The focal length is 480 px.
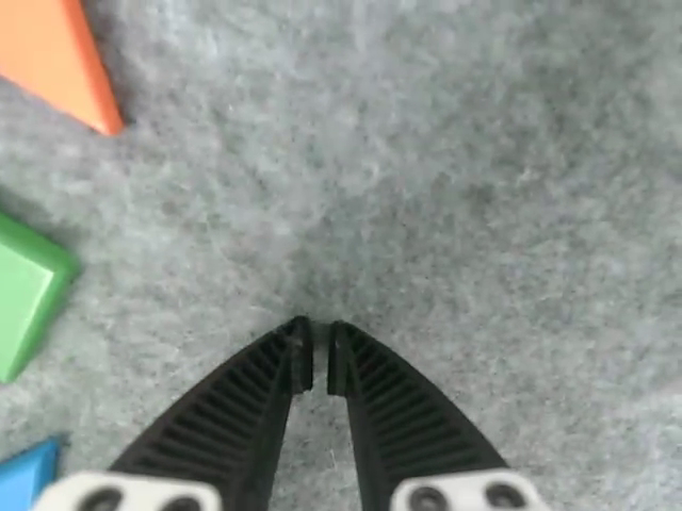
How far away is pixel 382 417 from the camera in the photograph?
9.2 cm

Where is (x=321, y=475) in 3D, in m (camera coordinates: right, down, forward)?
(-0.008, 0.061, 0.133)

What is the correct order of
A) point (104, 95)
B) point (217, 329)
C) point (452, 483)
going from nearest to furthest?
point (452, 483)
point (104, 95)
point (217, 329)

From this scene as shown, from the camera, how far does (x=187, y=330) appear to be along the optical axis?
11.9 centimetres

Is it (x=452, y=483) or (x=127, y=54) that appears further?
(x=127, y=54)

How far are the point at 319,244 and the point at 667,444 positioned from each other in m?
0.111

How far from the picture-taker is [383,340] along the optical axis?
0.395 feet

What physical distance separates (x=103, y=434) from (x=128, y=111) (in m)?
0.085

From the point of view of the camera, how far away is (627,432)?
0.131 meters

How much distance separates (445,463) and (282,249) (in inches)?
2.27

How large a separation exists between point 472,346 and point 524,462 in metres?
0.040

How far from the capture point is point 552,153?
107 millimetres

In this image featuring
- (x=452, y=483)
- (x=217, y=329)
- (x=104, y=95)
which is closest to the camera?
(x=452, y=483)

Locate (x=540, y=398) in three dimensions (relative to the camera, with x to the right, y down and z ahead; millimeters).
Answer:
(50, 38, 127)

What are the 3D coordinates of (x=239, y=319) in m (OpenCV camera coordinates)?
(-0.027, 0.016, 0.118)

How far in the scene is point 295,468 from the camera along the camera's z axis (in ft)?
0.434

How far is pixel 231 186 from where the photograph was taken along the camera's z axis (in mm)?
108

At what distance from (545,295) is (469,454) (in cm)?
5.0

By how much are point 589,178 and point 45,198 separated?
0.402 feet

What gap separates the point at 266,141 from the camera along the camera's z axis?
0.345ft

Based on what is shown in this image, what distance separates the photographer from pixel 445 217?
111 mm

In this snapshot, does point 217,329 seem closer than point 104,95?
No

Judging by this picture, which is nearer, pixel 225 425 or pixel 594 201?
pixel 225 425
